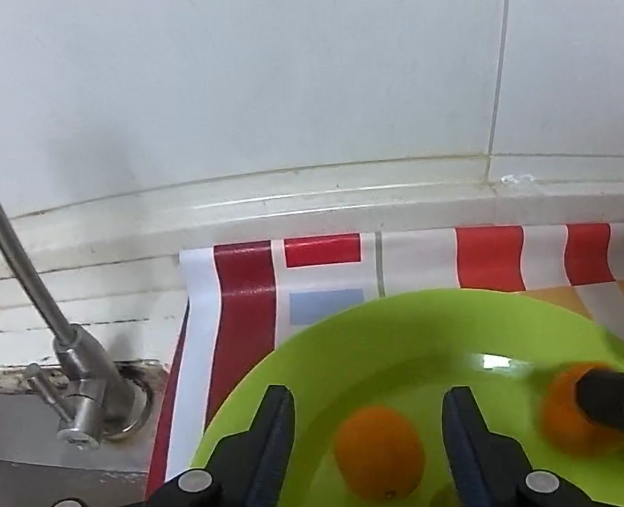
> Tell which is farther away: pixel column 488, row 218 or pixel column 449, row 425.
Pixel column 488, row 218
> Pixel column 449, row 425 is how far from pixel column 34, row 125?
25 cm
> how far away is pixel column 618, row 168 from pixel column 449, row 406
23 cm
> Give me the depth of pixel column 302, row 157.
23 cm
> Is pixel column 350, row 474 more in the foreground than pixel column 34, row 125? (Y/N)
Y
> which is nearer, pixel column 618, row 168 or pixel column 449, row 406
Pixel column 449, row 406
